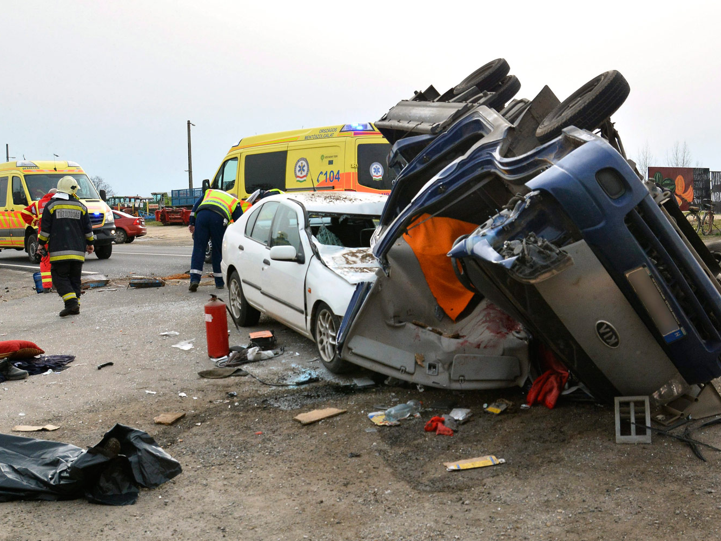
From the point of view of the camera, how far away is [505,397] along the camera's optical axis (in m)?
4.87

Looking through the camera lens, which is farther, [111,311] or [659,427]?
[111,311]

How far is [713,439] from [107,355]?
5.26 meters

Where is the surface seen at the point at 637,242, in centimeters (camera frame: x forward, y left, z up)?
(342, -134, 14)

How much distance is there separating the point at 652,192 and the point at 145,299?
26.2 ft

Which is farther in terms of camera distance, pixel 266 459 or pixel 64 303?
pixel 64 303

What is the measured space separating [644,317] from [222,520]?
2.29 meters

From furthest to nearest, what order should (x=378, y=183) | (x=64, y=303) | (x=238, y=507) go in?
(x=378, y=183)
(x=64, y=303)
(x=238, y=507)

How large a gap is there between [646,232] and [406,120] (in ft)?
8.28

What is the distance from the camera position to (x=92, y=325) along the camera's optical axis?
27.4ft

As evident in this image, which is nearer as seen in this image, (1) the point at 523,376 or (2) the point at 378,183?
(1) the point at 523,376

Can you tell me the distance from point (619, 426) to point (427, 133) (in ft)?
7.84

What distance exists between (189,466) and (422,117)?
9.82 feet

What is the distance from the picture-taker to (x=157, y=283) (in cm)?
1152

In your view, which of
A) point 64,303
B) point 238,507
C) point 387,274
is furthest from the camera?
point 64,303

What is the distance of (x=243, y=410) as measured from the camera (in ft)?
16.3

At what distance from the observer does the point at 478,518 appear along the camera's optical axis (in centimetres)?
323

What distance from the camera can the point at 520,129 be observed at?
13.4 feet

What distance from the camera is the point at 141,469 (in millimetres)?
3625

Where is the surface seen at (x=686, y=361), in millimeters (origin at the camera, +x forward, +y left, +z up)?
(3570, -1639, -456)

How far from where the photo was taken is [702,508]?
318 cm

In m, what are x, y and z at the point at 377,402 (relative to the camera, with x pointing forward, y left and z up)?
(4.97, -0.12, -0.94)

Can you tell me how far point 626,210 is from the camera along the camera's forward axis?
337cm
